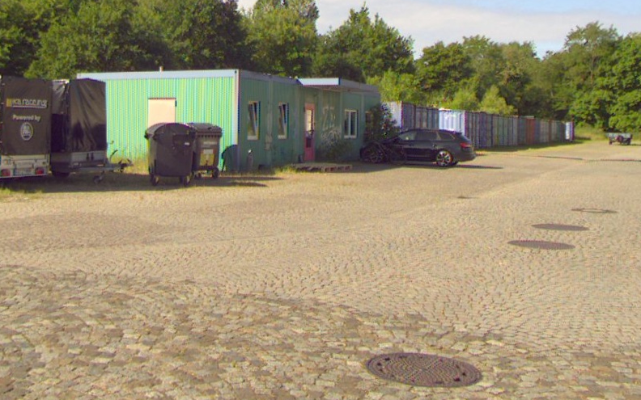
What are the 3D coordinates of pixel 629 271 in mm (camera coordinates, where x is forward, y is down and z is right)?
(9369, 691, 3239)

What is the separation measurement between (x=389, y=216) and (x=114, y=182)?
6799mm

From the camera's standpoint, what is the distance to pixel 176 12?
61354mm

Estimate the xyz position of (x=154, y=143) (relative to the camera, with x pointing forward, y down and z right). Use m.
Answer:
(18.26, -1.25, -3.88)

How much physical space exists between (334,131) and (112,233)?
22957mm

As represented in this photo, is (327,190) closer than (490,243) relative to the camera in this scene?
No

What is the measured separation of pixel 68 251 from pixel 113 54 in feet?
139

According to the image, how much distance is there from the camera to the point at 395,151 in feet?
105

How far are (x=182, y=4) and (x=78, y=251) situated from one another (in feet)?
175

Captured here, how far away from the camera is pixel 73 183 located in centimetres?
1697

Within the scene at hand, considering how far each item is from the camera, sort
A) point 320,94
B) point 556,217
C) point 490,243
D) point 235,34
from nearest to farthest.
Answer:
point 490,243 → point 556,217 → point 320,94 → point 235,34

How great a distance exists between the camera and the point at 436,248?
10.2 meters

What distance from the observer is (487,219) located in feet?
44.1

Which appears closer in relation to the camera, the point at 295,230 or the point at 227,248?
the point at 227,248

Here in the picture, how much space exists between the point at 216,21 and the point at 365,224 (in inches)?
2198

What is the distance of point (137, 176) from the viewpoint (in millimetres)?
19102

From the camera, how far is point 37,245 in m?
9.47

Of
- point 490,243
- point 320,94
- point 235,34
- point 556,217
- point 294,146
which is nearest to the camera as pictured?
point 490,243

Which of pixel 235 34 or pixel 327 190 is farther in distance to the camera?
pixel 235 34

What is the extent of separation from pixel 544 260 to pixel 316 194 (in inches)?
300

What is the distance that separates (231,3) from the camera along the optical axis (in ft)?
223

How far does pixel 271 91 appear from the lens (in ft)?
86.9

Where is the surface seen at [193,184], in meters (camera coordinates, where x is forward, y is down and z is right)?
(17.75, -0.31, -2.87)
